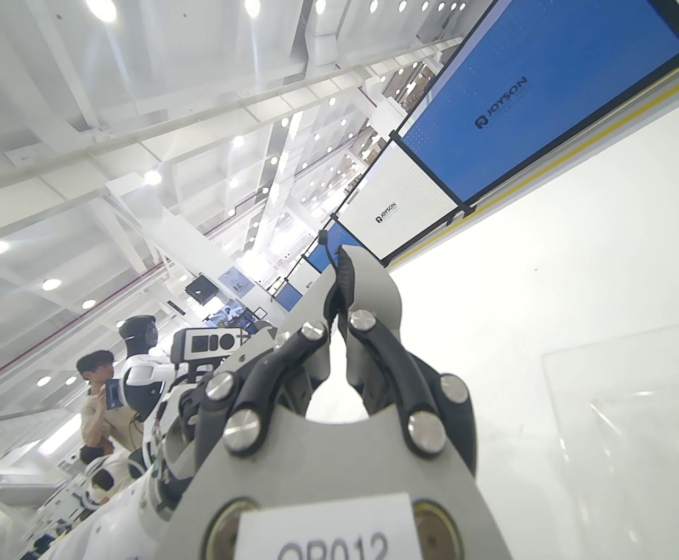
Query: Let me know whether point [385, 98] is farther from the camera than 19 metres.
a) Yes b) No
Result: b
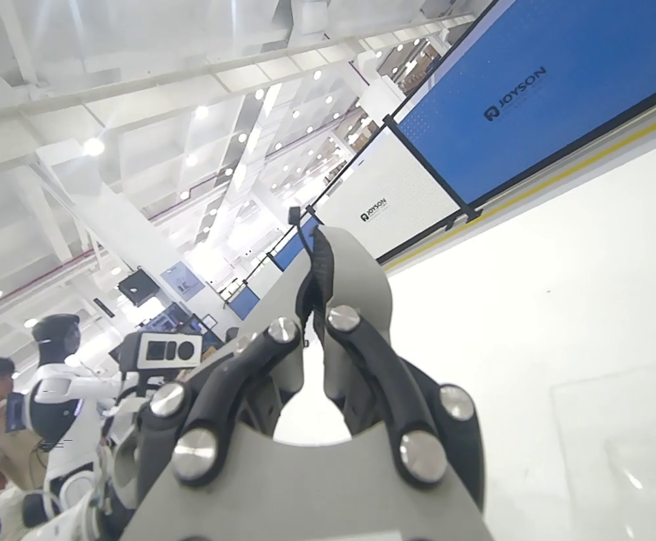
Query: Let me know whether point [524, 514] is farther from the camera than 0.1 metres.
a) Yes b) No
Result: a
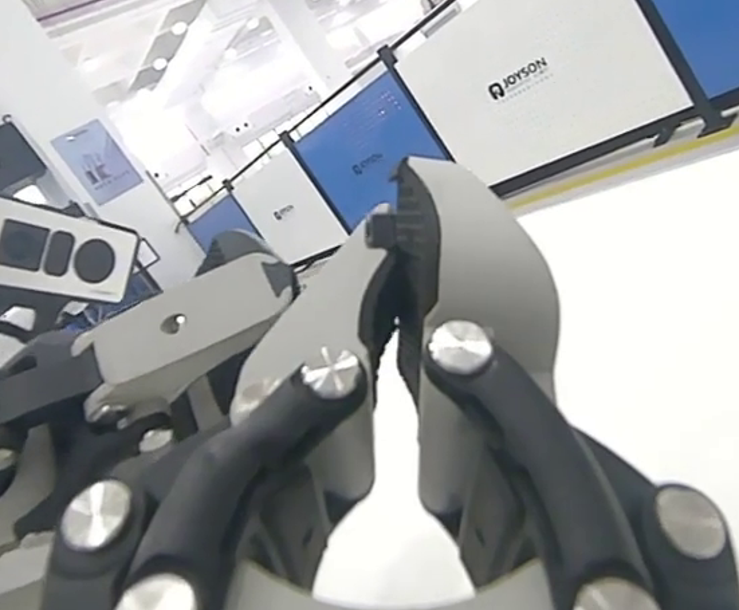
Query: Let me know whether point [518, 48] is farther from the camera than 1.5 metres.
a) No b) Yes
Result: b
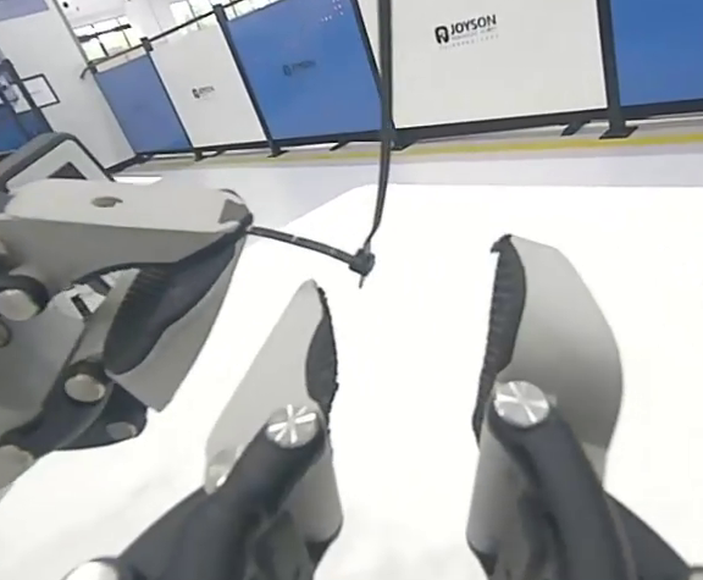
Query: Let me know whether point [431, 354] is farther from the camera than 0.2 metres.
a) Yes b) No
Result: a
